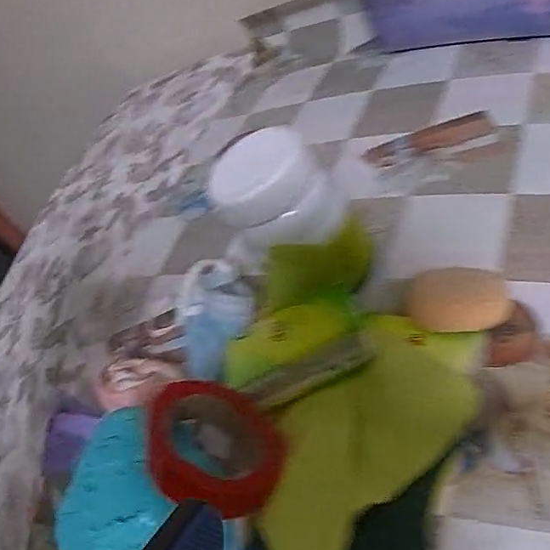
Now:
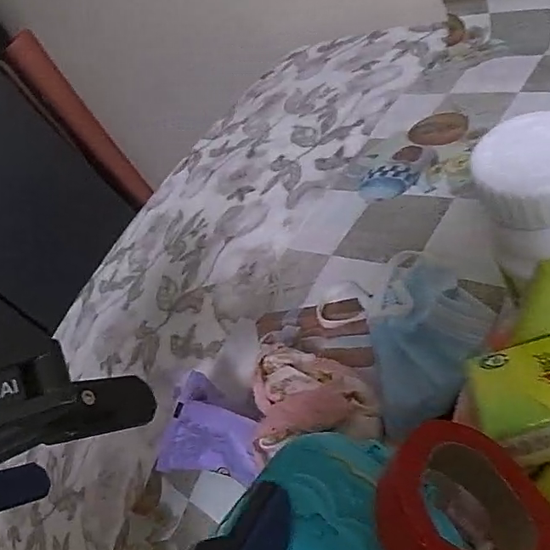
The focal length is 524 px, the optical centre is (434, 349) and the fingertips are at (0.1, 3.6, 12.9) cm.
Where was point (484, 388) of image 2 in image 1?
[232, 354]
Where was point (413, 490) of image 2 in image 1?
[164, 430]
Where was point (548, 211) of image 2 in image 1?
[264, 208]
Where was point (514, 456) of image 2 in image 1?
[255, 400]
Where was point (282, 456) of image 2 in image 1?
[101, 430]
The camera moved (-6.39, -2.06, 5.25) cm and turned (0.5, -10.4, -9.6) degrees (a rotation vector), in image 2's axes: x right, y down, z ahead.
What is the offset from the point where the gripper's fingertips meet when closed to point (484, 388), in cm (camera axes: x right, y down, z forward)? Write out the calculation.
In image 1: (232, 354)
Lens distortion: too large to triangulate
Depth ≈ 17.8 cm
Right of the camera = (x - centre x) × depth / focal length = (484 - 434) × 17.8 / 524 = 1.7 cm
Down from the camera = (y - centre y) × depth / focal length = (388 - 349) × 17.8 / 524 = 1.3 cm
Offset = (right, down, depth) - fingertips = (1.7, 1.3, 17.8) - (0.1, 3.6, 12.9) = (1.6, -2.3, 4.9) cm
Between the fingers? no
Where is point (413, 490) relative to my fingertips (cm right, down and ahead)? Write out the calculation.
In image 1: (164, 430)
Lens distortion: too large to triangulate
Depth ≈ 13.0 cm
Right of the camera = (x - centre x) × depth / focal length = (413 - 434) × 13.0 / 524 = -0.5 cm
Down from the camera = (y - centre y) × depth / focal length = (490 - 349) × 13.0 / 524 = 3.5 cm
Offset = (right, down, depth) - fingertips = (-0.5, 3.5, 13.0) - (0.1, 3.6, 12.9) = (-0.6, -0.1, 0.1) cm
Between the fingers? yes
